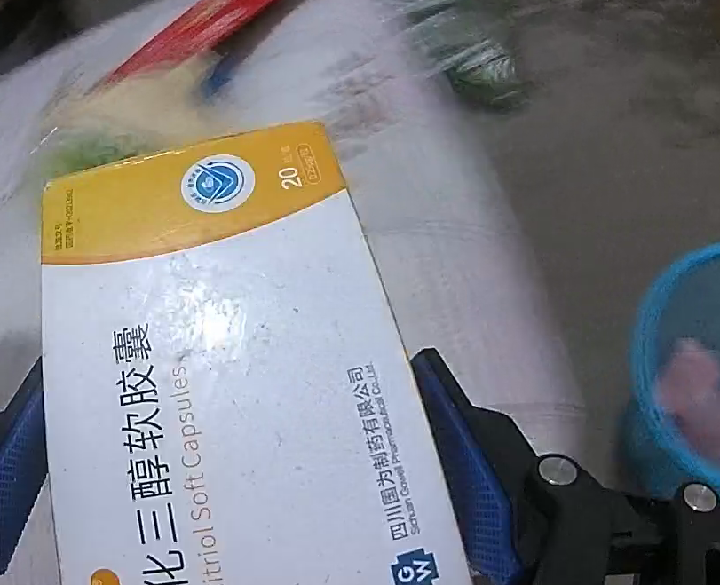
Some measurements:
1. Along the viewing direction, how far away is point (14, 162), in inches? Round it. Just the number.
16
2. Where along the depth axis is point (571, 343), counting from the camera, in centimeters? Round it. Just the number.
70
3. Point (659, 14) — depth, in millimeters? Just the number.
1024
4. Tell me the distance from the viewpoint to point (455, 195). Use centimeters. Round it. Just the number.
28
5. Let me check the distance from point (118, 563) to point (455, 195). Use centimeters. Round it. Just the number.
25
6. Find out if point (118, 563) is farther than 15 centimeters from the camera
No.
